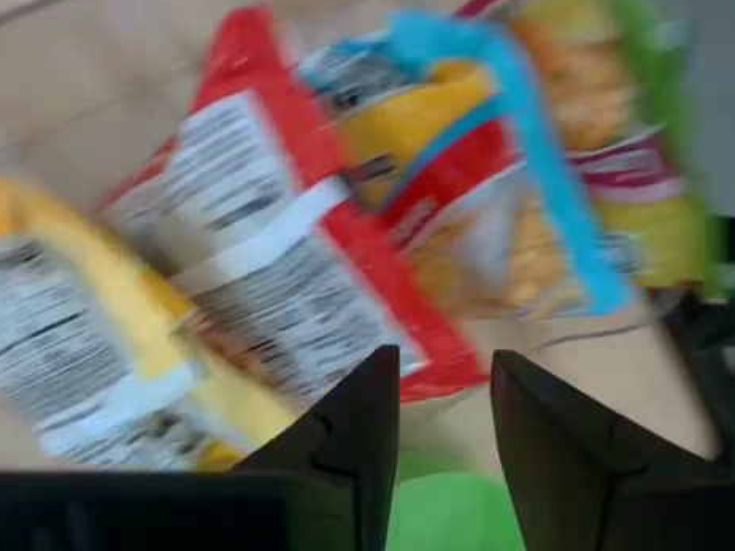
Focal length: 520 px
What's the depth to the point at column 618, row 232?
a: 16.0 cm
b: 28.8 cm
a
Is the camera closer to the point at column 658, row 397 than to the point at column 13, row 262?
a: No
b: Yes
a
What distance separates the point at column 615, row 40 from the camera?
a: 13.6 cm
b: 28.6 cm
a
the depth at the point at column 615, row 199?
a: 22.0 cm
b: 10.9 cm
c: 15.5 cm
c
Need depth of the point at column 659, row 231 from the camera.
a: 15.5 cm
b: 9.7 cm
a
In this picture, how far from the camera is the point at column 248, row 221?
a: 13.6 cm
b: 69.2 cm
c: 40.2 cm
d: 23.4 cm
a
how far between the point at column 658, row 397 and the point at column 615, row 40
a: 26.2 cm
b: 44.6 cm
a
